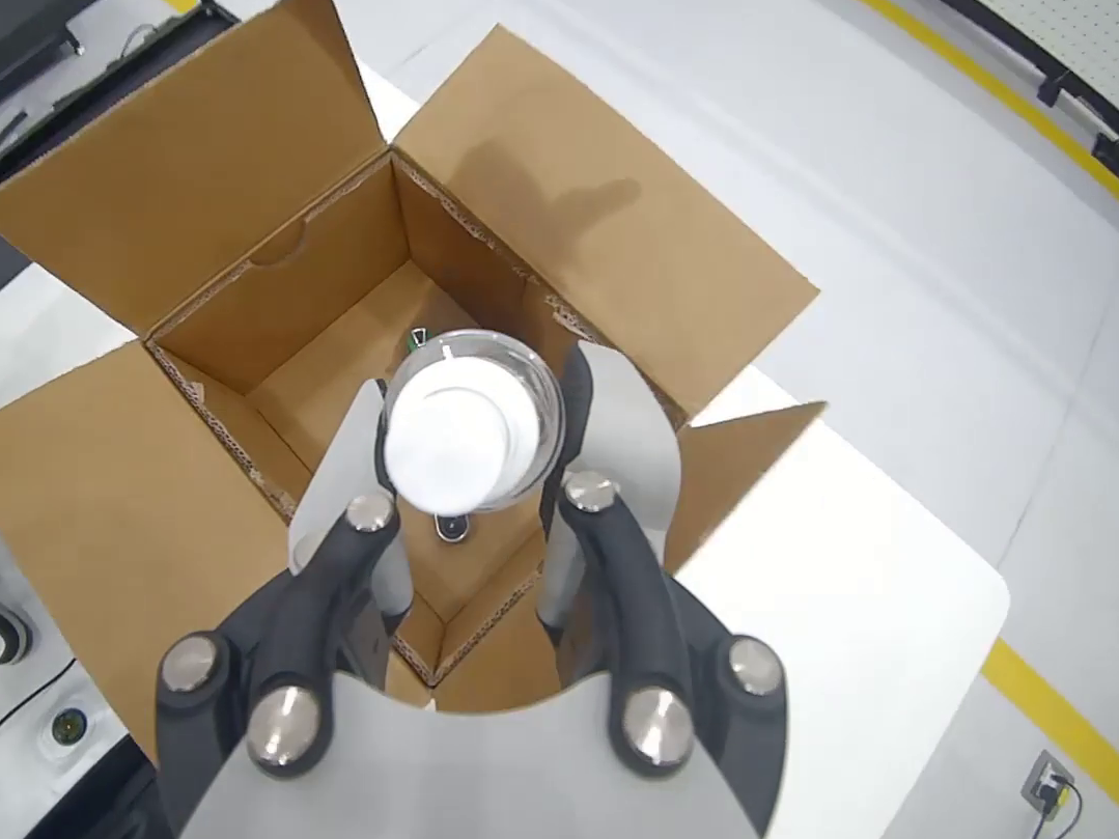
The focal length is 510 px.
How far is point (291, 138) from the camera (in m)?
0.329
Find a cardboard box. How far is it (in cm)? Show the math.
Pixel: (240, 212)
Edges: (24, 569), (670, 162)
Span in pixels = √((670 - 24)² + (569 - 162)²) = 764 px
Physical span ≈ 45.8 cm
Distance = focal length · physical span / span in pixels = 510 · 45.8 / 764 = 30.6 cm
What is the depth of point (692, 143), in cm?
132.6
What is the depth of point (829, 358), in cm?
116.8
